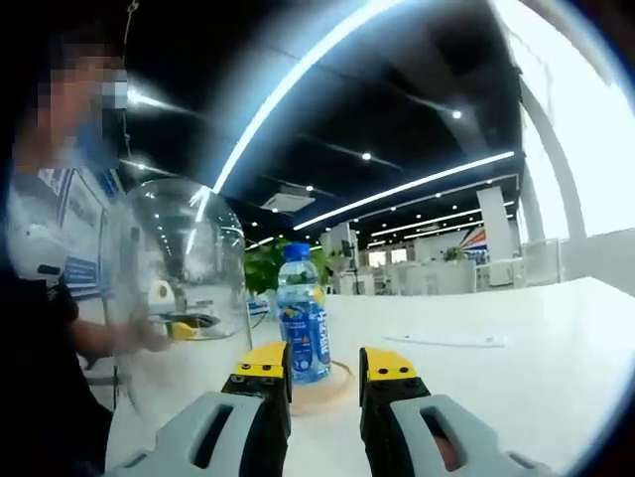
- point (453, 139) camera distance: 2.4 metres.
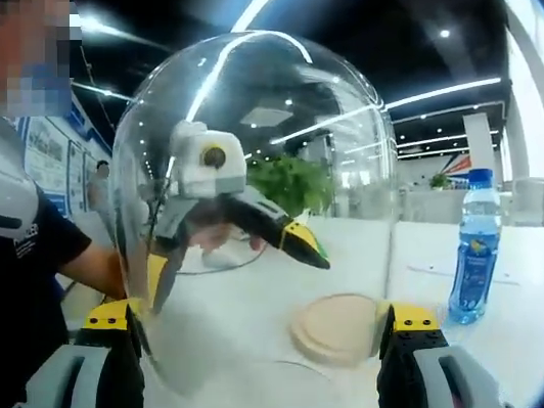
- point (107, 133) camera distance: 3.3 metres.
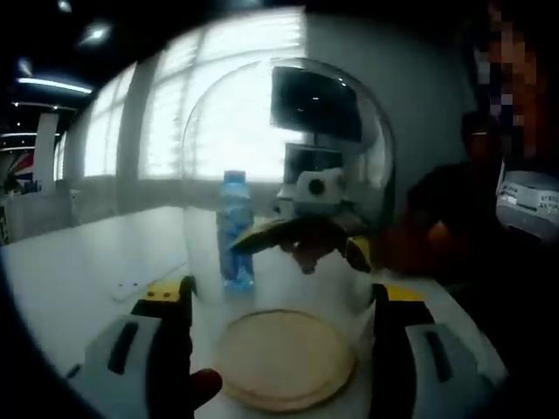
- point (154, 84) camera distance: 1.5 metres.
